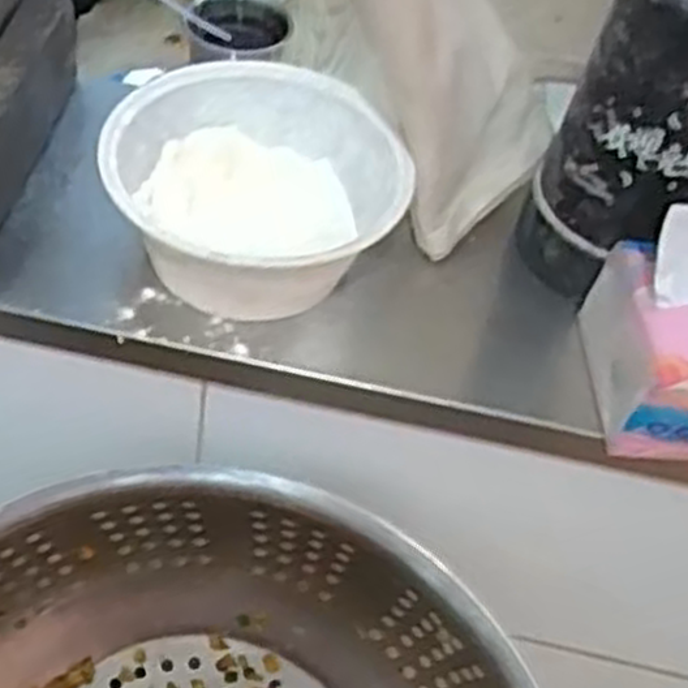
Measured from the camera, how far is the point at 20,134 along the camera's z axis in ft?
1.664

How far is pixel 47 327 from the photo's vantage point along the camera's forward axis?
47.9 centimetres

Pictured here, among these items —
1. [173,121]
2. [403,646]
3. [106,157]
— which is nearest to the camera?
[106,157]

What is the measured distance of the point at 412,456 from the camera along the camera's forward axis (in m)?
0.850

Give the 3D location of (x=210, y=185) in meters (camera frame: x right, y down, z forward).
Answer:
(-0.070, -0.081, 0.528)

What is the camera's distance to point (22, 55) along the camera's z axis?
514 mm

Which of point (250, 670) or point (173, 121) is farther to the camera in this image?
point (250, 670)

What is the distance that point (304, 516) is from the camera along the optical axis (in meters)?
0.519

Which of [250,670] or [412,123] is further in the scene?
[250,670]

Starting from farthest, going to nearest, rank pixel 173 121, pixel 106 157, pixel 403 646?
pixel 403 646, pixel 173 121, pixel 106 157

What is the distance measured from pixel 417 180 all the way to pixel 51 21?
8.43 inches

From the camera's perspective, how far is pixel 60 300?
0.482 metres

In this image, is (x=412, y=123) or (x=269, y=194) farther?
(x=269, y=194)

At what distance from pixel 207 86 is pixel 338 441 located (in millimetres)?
404

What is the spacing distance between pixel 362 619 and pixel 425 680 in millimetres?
49

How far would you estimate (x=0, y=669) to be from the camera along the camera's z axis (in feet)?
1.857

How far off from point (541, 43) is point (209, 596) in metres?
0.383

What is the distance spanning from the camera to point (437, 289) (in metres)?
0.534

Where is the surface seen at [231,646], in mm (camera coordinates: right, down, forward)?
(-69, 186, 591)

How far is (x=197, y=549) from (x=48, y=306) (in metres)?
0.176

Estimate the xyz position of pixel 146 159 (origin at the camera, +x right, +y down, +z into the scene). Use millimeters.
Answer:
(-100, -92, 510)

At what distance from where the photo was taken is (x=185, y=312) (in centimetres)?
48.6

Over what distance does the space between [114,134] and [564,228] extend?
0.732ft
